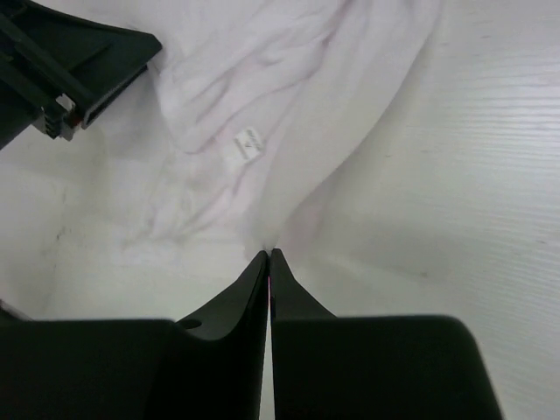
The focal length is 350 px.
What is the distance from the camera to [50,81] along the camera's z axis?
0.680 ft

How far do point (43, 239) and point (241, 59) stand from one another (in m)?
0.325

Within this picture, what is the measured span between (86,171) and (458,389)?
386mm

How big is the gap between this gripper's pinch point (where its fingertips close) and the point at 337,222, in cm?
7.8

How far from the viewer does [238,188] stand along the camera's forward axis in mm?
251

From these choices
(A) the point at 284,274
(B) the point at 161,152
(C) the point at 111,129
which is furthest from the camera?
(C) the point at 111,129

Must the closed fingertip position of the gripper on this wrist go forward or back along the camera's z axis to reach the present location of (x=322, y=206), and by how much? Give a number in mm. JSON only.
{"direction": "forward", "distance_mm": 70}

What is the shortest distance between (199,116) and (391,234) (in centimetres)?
16.5

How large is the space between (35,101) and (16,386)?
0.227 metres

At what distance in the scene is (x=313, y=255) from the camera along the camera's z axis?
0.224 metres

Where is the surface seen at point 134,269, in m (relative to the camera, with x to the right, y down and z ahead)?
(-0.136, 0.052, 0.316)

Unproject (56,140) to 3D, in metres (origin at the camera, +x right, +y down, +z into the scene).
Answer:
(-0.246, -0.079, 0.371)

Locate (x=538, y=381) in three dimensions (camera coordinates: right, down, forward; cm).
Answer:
(12.7, 8.3, 16.7)

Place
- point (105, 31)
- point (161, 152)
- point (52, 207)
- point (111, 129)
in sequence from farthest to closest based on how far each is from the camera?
point (52, 207), point (111, 129), point (161, 152), point (105, 31)

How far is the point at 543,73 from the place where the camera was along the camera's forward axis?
0.160 m

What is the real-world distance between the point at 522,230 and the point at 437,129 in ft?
0.217

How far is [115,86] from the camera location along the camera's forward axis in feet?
0.768

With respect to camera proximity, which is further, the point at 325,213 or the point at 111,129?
the point at 111,129

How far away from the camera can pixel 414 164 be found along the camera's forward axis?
191mm

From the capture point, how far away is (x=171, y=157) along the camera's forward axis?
28.4cm

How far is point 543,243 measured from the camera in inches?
6.44

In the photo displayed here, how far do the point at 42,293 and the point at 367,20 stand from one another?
1.452ft

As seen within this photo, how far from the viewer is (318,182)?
0.217 meters

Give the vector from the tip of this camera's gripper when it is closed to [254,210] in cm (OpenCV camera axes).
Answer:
(-1.4, -2.1, 9.5)

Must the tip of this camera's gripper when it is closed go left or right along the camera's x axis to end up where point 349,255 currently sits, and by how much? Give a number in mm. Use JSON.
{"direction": "right", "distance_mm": 47}

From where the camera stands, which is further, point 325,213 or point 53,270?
point 53,270

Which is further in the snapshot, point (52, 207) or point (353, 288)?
point (52, 207)
